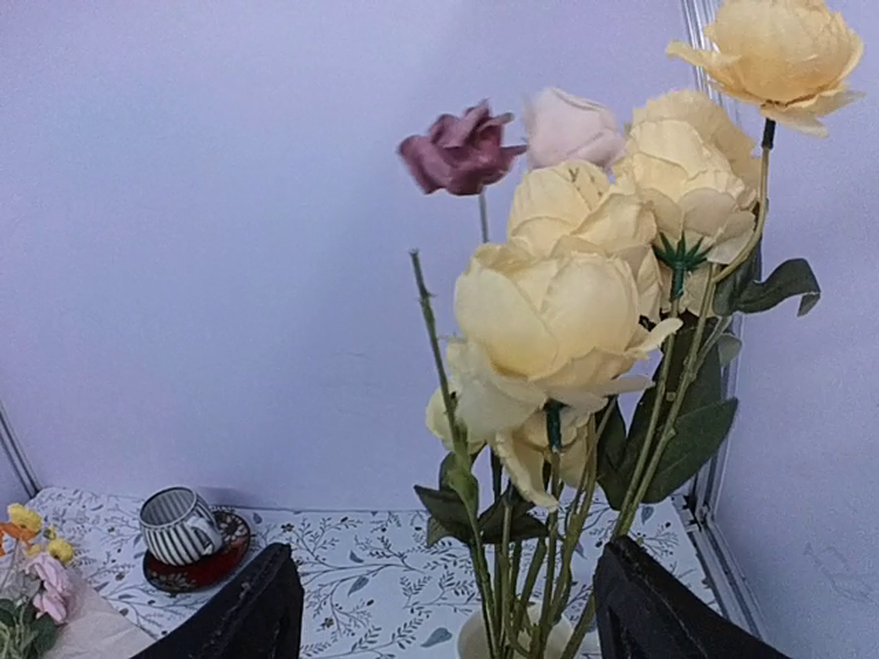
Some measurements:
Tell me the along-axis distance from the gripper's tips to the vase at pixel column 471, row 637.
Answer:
The vase at pixel column 471, row 637: 11.0 centimetres.
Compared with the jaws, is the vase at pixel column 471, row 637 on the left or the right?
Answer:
The vase at pixel column 471, row 637? right.
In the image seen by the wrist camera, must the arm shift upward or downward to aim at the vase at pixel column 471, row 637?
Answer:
It's down.
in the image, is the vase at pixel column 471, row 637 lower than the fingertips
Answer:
Yes.
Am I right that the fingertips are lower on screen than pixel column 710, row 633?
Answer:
No.
